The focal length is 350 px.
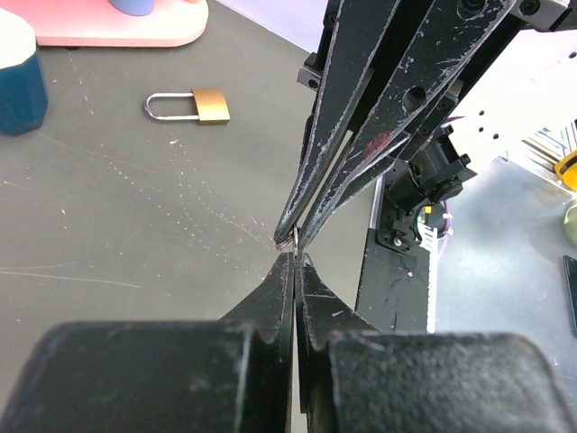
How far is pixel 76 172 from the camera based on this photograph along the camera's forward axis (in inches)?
16.21

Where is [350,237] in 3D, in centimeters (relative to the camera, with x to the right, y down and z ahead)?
(8.5, 3.1, 52.7)

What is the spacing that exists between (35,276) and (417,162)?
0.47 meters

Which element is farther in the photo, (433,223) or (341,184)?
(433,223)

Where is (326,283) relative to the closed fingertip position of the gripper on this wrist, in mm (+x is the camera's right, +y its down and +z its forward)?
(45, 71, 330)

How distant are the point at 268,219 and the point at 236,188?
2.43 inches

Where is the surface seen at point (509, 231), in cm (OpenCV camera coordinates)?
(42.2, 2.8, 68.0)

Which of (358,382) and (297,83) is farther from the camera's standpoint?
(297,83)

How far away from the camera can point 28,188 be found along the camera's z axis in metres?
0.38

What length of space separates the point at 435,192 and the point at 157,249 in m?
0.37

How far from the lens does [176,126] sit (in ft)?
1.61

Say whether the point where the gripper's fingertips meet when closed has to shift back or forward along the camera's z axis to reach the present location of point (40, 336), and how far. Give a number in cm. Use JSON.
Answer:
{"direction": "forward", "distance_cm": 18.5}

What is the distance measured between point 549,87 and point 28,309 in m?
0.59

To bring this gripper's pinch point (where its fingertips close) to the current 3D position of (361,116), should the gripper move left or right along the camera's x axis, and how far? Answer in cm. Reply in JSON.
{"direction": "right", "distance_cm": 2.6}

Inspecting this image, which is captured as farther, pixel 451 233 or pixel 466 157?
pixel 451 233

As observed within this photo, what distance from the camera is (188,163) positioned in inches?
18.68

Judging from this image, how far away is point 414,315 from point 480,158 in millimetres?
234

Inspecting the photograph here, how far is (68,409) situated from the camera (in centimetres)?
3.0

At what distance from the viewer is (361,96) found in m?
0.14

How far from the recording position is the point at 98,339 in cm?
3.4

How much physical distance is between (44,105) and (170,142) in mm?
144

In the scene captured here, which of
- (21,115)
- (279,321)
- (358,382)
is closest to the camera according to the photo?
(358,382)

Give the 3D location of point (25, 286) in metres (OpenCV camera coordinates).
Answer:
(-0.266, 0.069, 0.346)

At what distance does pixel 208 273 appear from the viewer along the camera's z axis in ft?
1.39

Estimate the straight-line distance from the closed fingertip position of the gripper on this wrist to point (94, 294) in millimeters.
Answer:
308

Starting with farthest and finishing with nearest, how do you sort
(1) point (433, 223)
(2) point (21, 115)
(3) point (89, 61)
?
(1) point (433, 223) > (3) point (89, 61) > (2) point (21, 115)

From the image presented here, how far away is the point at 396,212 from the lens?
56.8 cm
